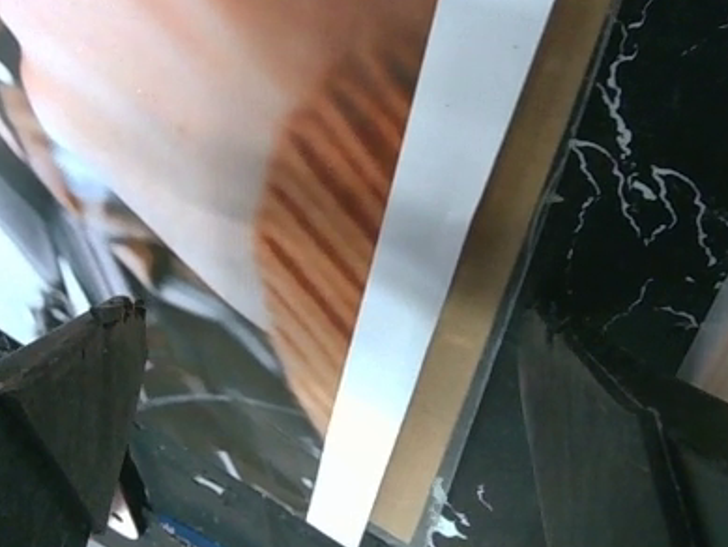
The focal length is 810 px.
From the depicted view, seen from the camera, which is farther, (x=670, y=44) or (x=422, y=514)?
(x=422, y=514)

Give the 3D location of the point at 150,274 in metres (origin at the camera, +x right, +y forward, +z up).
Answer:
(-0.053, 0.203, 0.000)

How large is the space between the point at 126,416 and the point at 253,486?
12.9 centimetres

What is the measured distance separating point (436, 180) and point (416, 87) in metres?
0.02

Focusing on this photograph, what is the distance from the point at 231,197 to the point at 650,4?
0.09 meters

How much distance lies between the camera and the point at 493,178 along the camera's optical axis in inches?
5.26

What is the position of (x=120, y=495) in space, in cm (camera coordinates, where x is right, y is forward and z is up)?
(-9.4, 31.9, -8.5)

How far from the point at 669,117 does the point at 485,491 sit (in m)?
0.11

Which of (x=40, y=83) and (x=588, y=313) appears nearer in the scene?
(x=588, y=313)

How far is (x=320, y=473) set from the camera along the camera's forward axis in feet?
0.75

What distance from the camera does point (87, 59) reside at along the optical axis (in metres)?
0.16

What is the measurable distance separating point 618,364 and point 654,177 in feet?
0.10

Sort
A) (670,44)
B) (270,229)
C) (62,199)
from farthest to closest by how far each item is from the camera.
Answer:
(62,199) → (270,229) → (670,44)

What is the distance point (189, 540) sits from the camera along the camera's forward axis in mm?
323

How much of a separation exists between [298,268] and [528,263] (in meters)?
0.05

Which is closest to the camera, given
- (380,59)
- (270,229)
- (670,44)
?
(670,44)

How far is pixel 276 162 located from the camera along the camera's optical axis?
0.506 feet

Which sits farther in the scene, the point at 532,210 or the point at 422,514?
the point at 422,514

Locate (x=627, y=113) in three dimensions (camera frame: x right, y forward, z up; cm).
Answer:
(3.8, 11.6, 2.3)

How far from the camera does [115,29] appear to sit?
0.15 meters

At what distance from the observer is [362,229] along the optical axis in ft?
0.51

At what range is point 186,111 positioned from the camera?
158 mm

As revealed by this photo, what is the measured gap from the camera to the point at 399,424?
19.3 centimetres
